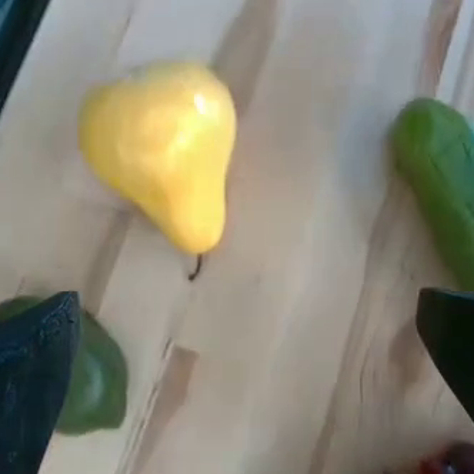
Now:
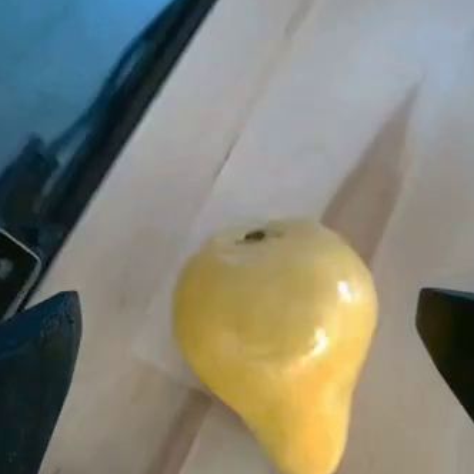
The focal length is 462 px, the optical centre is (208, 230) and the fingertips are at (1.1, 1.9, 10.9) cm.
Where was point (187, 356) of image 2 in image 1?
[97, 170]
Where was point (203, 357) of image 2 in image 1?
[109, 168]
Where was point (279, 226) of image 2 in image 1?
[156, 66]
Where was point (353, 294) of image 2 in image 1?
[211, 104]
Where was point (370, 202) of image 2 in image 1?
[250, 53]
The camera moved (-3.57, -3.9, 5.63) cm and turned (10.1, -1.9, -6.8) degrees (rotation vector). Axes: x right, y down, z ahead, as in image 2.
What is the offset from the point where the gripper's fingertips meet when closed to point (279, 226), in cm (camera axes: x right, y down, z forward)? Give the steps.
In image 1: (156, 66)
Lens distortion: small
Without the rotation = (156, 66) rotated by (-10.1, 1.9, 6.8) degrees = (188, 149)
Disparity in x = 188 - 279 = -91 px
Pixels from centre = 188 - 208 = -20 px
Depth = (focal length * move right - pixels from centre * move ahead) / disparity = (462 * (-3.57) - (-20) * 5.63) / (-91) = (-1649.34 - (-112.6)) / (-91) = -1536.74 / (-91) = 16.9 cm
Right of the camera = (x - centre x) * depth / focal length = (279 - 208) * 16.9 / 462 = 2.6 cm
Down from the camera = (y - centre y) * depth / focal length = (226 - 230) * 16.9 / 462 = -0.1 cm
From the fingertips = (right, down, depth) - fingertips = (2.6, -0.1, 16.9) - (1.1, 1.9, 10.9) = (1.5, -2.0, 6.0) cm
Between the fingers? no
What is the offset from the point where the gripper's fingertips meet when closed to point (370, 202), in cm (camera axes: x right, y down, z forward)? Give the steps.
In image 1: (250, 53)
Lens distortion: small
Without the rotation = (250, 53) rotated by (-10.1, 1.9, 6.8) degrees = (278, 147)
Disparity in x = 278 - 370 = -92 px
Pixels from centre = 278 - 208 = 70 px
Depth = (focal length * move right - pixels from centre * move ahead) / disparity = (462 * (-3.57) - 70 * 5.63) / (-92) = (-1649.34 - 394.1) / (-92) = -2043.44 / (-92) = 22.2 cm
Right of the camera = (x - centre x) * depth / focal length = (370 - 208) * 22.2 / 462 = 7.8 cm
Down from the camera = (y - centre y) * depth / focal length = (202 - 230) * 22.2 / 462 = -1.3 cm
From the fingertips = (right, down, depth) - fingertips = (7.8, -1.3, 22.2) - (1.1, 1.9, 10.9) = (6.7, -3.2, 11.3) cm
Between the fingers? no
